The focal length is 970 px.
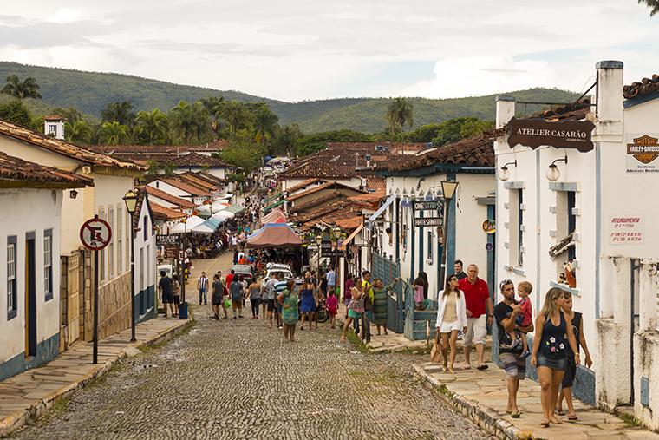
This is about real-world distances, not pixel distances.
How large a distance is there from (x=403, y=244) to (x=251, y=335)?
581cm

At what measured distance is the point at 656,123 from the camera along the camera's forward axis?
38.6ft

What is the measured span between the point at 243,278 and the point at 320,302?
1378 centimetres

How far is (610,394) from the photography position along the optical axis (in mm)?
11023

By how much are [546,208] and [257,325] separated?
16.0 metres

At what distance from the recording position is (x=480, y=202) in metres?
22.1

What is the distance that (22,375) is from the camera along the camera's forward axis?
14.5 m

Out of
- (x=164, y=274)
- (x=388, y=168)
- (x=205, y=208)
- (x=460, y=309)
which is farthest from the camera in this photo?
(x=205, y=208)

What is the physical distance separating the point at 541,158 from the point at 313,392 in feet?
15.5

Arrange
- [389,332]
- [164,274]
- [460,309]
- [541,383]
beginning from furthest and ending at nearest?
1. [164,274]
2. [389,332]
3. [460,309]
4. [541,383]

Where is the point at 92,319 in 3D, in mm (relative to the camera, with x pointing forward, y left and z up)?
(21219, 5169, -2174)

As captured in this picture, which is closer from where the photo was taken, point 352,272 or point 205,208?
point 352,272

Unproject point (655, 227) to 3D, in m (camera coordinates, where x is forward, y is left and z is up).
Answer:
(11.83, -3.96, -0.09)

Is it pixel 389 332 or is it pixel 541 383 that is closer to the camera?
pixel 541 383

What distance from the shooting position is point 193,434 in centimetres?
1071

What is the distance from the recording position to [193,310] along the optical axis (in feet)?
123

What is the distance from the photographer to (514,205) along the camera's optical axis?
1612 centimetres

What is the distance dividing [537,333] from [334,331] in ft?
53.8

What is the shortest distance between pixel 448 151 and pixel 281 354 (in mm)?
6126

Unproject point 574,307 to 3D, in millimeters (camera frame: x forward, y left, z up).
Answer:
(12719, -3200, -1144)

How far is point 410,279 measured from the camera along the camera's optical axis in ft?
86.6

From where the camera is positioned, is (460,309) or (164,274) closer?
(460,309)

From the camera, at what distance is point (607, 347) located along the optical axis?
36.0 ft
